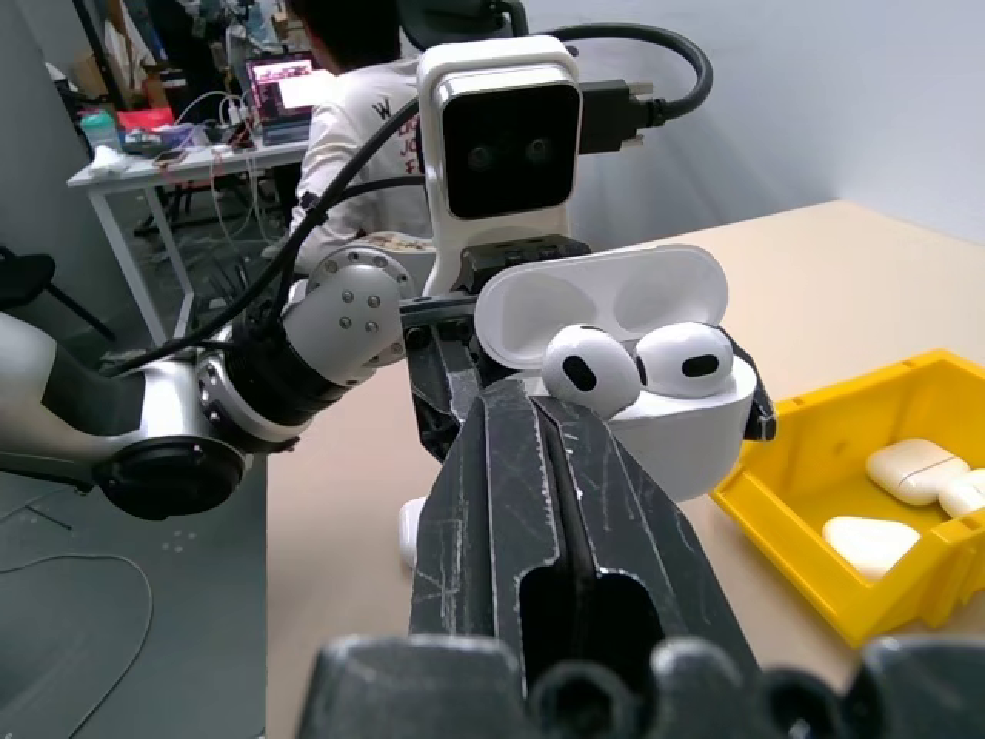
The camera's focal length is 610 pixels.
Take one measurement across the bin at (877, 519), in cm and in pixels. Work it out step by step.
Actual span ≈ 12.4 cm
Edges: (832, 384), (912, 624)
Span in the image = √((912 - 832)² + (624 - 384)²) = 253 px
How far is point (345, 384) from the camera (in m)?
0.284
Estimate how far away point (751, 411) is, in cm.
12.5
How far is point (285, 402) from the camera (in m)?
0.282
